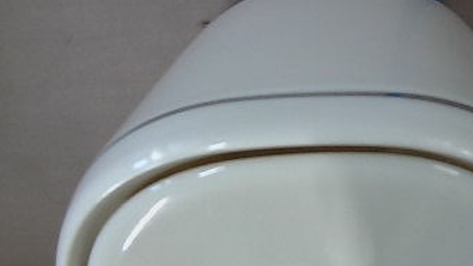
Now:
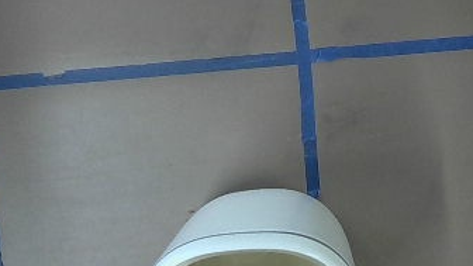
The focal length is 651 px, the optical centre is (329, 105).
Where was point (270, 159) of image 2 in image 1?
out of view
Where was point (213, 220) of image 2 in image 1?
[233, 50]
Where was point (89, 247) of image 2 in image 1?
[30, 81]
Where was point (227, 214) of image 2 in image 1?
[264, 37]
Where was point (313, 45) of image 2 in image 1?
out of view
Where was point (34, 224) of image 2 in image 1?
out of view
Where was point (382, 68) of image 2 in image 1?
out of view
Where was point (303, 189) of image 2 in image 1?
out of view
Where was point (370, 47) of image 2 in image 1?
out of view
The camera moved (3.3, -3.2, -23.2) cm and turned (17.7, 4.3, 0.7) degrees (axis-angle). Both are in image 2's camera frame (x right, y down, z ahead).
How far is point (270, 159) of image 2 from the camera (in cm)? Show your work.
Same point in image 1: out of view, so can't triangulate
Depth: about 48.7 cm
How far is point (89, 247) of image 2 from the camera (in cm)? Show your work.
Same point in image 1: (30, 81)
Lens distortion: small
Without the rotation = (30, 81) rotated by (-17.7, -4.3, -0.7) degrees = (-44, 294)
Disparity in x = -44 - 89 = -133 px
Pixels from centre = -44 - 329 = -373 px
Depth = (focal length * move right - pixels from centre * move ahead) / disparity = (651 * 3.3 - (-373) * (-23.2)) / (-133) = (2148.3 - 8653.6) / (-133) = -6505.3 / (-133) = 48.9 cm
